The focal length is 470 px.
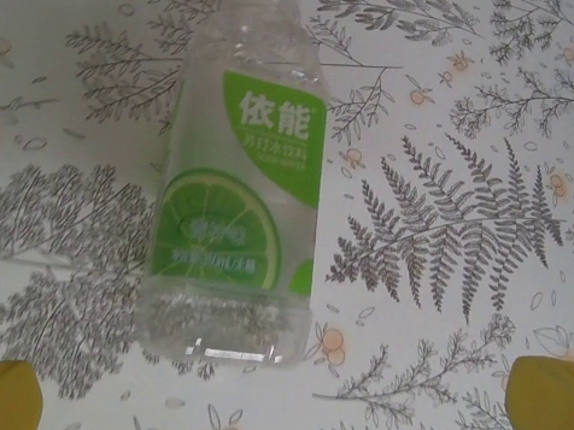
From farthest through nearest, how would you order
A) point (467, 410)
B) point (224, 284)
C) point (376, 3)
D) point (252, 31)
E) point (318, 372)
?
point (376, 3), point (467, 410), point (318, 372), point (252, 31), point (224, 284)

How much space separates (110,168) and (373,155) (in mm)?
129

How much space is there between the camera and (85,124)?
192 mm

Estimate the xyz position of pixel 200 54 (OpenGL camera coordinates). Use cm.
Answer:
(-3.1, 5.7, -16.4)

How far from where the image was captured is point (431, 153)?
0.849ft

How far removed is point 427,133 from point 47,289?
0.203 meters

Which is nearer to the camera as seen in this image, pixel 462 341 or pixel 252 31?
pixel 252 31

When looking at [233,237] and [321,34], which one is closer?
[233,237]

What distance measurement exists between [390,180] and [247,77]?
0.112 meters

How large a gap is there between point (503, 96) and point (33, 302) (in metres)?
0.275

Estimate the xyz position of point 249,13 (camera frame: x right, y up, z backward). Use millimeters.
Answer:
(-15, 76, -176)

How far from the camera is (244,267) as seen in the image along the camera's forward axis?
14.8cm

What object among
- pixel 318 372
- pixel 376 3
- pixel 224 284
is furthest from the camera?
pixel 376 3

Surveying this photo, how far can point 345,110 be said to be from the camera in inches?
9.56

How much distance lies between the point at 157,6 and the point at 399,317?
0.616ft

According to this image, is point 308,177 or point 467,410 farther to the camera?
point 467,410

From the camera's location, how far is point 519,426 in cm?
9.4

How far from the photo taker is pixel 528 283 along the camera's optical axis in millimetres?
268

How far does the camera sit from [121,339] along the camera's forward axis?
0.182m

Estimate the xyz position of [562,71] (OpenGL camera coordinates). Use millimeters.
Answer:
(181, 94, -314)

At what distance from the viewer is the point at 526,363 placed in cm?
9.1

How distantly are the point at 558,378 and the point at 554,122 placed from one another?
26.6 centimetres

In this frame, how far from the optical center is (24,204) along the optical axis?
17.8cm
